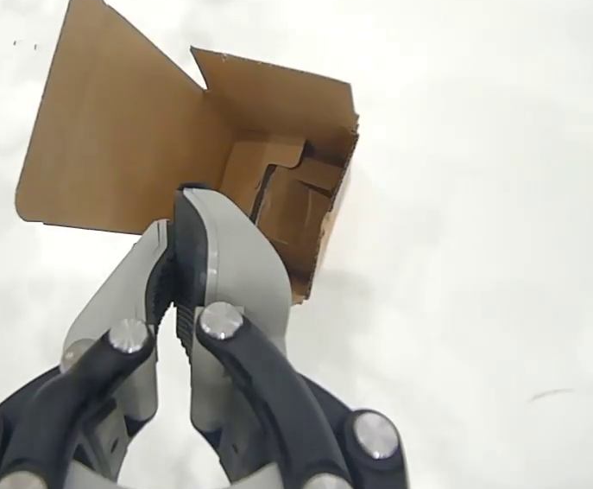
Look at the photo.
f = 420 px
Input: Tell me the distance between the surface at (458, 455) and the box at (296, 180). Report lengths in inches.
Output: 7.4 inches.
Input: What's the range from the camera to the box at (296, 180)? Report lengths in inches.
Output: 10.1 inches.
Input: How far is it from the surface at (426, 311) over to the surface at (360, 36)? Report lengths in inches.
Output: 7.0 inches.
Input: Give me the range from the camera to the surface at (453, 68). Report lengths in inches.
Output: 10.7 inches.
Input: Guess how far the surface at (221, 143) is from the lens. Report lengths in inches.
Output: 9.6 inches.
